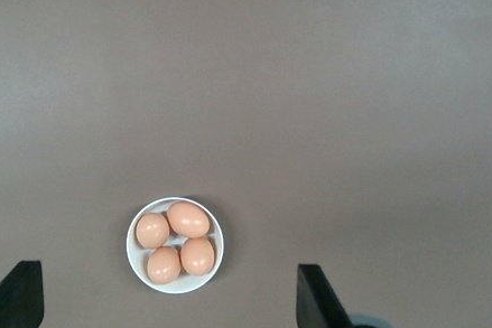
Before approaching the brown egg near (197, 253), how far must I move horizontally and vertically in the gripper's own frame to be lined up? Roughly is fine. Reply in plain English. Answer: Move 1 centimeter to the right and 15 centimeters down.
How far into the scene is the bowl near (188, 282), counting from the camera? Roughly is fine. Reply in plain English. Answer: Around 54 centimeters.
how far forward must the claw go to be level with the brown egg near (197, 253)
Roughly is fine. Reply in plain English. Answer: 35 centimeters or so.
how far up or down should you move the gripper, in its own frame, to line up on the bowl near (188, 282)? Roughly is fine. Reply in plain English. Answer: The gripper's vertical error to the bowl near (188, 282), expressed in its own frame, is 19 centimeters down.
